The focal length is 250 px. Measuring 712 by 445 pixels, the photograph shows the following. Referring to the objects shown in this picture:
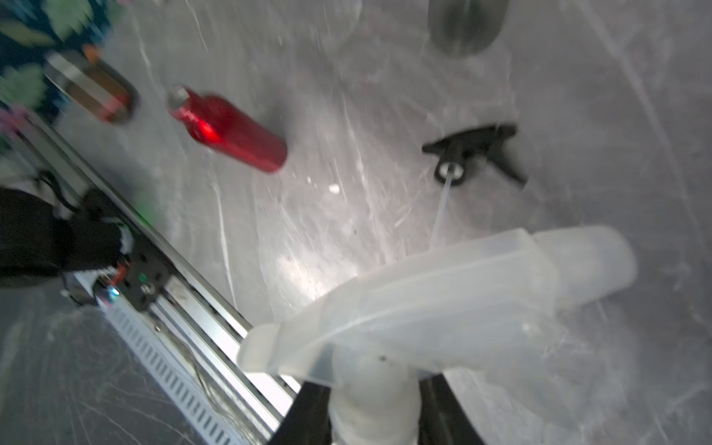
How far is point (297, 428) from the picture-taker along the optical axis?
0.061m

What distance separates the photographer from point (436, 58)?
291mm

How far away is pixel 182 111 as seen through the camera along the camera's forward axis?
0.211m

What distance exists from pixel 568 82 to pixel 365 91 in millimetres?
217

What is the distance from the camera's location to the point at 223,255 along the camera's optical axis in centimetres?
32.5

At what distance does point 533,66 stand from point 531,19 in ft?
0.167

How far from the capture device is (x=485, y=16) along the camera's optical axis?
11.18 inches

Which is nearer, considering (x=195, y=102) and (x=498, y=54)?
(x=195, y=102)

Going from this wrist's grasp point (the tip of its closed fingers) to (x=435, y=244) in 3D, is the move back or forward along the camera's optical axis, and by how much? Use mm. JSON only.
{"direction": "forward", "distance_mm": 177}

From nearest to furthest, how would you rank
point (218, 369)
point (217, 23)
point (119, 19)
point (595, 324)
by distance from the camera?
point (595, 324) → point (218, 369) → point (217, 23) → point (119, 19)

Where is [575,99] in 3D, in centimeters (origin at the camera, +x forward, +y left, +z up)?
(25.7, -21.4, 11.3)

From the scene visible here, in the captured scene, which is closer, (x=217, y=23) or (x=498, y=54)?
(x=498, y=54)

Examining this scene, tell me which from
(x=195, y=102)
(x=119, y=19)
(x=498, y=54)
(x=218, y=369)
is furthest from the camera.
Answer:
(x=119, y=19)

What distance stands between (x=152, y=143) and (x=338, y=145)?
0.287 m

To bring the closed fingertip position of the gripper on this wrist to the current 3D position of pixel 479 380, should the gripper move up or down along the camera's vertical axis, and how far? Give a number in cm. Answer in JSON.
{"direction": "down", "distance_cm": 10.3}

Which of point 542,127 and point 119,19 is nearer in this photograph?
point 542,127

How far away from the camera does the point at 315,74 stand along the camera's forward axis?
0.322m

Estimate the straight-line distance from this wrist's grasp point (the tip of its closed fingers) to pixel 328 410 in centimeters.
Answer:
2.7

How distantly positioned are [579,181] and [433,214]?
0.145m

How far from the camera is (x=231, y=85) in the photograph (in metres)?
0.347

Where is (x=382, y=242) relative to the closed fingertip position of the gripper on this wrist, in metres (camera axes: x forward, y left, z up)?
(0.189, -0.017, 0.024)

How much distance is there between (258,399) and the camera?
0.294 m

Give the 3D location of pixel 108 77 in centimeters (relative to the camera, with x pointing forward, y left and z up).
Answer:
(36.4, 37.9, 18.9)

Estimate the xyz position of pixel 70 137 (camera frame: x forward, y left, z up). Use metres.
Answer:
(0.402, 0.478, 0.119)

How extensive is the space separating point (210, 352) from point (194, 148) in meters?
0.256

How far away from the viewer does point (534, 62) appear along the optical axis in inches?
10.58

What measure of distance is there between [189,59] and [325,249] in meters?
0.337
